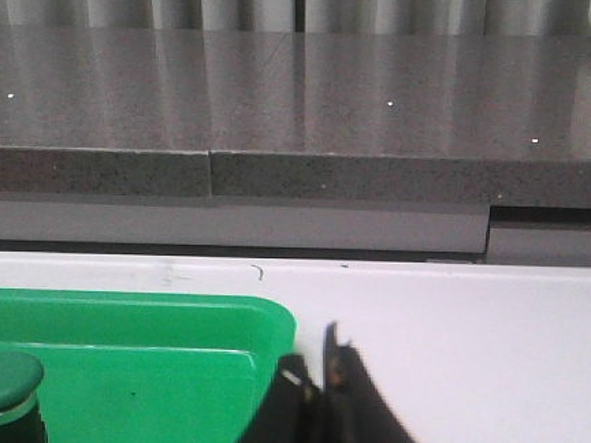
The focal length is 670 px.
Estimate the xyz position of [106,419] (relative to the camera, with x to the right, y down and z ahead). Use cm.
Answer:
(-10.7, 11.1, 38.4)

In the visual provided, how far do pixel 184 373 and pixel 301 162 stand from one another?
7.49 inches

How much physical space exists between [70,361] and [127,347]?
3.6cm

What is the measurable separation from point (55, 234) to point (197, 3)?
0.557 m

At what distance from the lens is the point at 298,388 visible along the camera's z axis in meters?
0.097

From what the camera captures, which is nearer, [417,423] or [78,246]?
[417,423]

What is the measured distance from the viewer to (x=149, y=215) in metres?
0.572

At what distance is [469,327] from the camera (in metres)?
0.474

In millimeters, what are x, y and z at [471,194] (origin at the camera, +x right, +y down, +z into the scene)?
(139, -21, 529)

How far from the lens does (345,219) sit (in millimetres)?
563

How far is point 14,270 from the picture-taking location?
555 mm

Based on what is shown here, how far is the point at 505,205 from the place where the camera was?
0.537m

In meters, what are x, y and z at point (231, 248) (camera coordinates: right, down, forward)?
(-0.055, 0.023, 0.586)

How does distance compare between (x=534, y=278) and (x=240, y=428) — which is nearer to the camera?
(x=240, y=428)

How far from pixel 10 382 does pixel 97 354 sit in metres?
0.148

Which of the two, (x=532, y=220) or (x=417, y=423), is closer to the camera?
(x=417, y=423)

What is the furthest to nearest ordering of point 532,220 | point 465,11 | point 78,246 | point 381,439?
point 465,11, point 78,246, point 532,220, point 381,439

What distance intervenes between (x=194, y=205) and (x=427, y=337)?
22.3 centimetres

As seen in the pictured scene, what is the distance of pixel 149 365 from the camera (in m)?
0.430

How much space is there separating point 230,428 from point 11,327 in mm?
173

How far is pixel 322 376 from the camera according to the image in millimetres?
101

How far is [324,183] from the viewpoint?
53.2 centimetres

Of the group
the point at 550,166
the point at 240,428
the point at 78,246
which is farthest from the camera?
the point at 78,246
